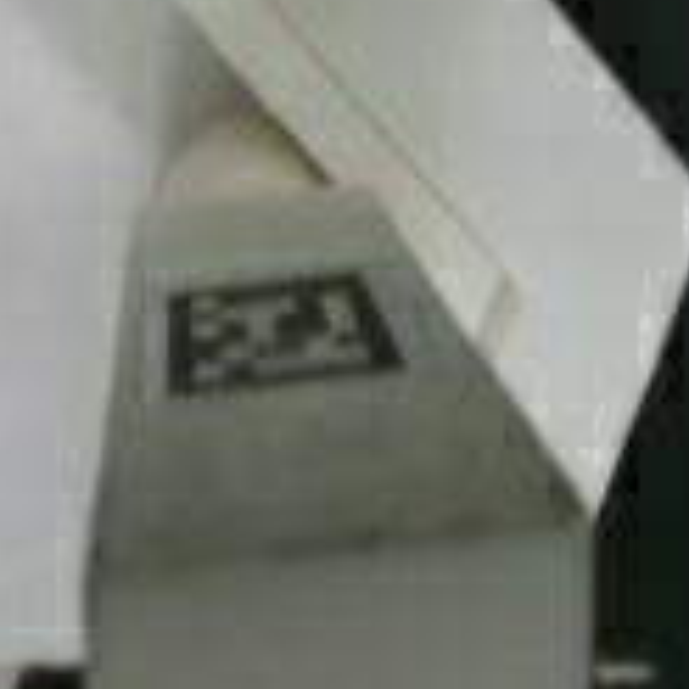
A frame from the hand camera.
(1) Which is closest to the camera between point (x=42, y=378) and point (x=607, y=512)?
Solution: point (x=42, y=378)
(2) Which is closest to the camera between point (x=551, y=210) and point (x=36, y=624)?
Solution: point (x=551, y=210)
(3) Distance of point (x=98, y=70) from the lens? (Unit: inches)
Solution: 5.3 inches
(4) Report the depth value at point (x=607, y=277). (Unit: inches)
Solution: 5.0 inches
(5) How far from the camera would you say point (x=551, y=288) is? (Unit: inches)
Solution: 4.9 inches
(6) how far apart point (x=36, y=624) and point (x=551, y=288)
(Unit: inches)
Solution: 3.5 inches
